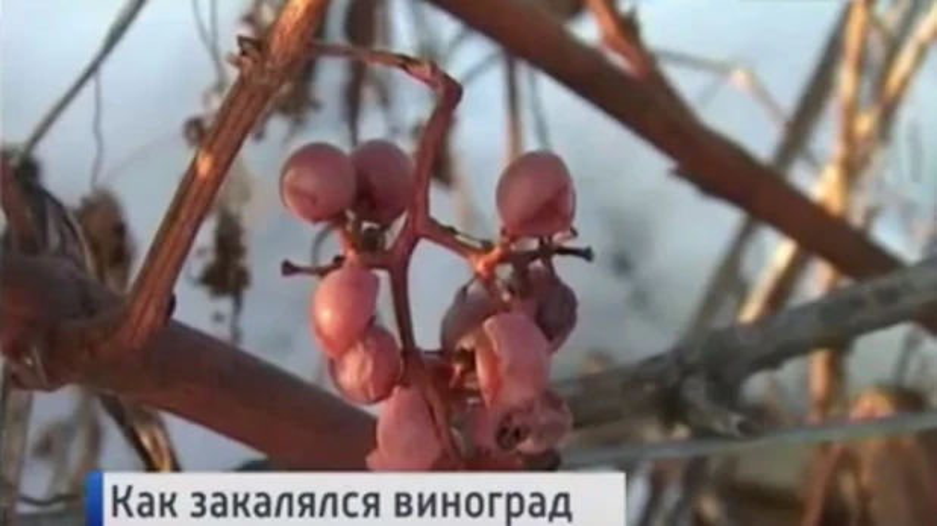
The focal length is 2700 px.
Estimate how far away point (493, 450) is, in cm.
49.6
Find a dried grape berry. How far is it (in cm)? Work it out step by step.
Location: (344, 308)
Edges: (326, 353), (360, 267)
Size in the image = √((360 - 326)² + (353 - 267)²) = 92 px
Actual size ≈ 1.7 cm
Depth = focal length · actual size / size in the image = 2700 · 1.7 / 92 = 49.9 cm
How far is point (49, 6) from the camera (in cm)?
57.8
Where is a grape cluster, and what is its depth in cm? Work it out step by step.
Location: (472, 325)
Edges: (360, 146), (520, 464)
Size in the image = √((520 - 360)² + (464 - 146)²) = 356 px
Actual size ≈ 6.6 cm
Depth = focal length · actual size / size in the image = 2700 · 6.6 / 356 = 50.1 cm
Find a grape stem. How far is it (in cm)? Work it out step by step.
Location: (426, 228)
Edges: (405, 55), (457, 467)
Size in the image = √((457 - 405)² + (467 - 55)²) = 415 px
Actual size ≈ 7.7 cm
Depth = focal length · actual size / size in the image = 2700 · 7.7 / 415 = 50.1 cm
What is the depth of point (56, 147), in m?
0.604
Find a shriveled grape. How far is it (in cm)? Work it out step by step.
Location: (522, 425)
Edges: (472, 431), (570, 419)
Size in the image = √((570 - 472)² + (431 - 419)²) = 99 px
Actual size ≈ 1.8 cm
Depth = focal length · actual size / size in the image = 2700 · 1.8 / 99 = 49.1 cm
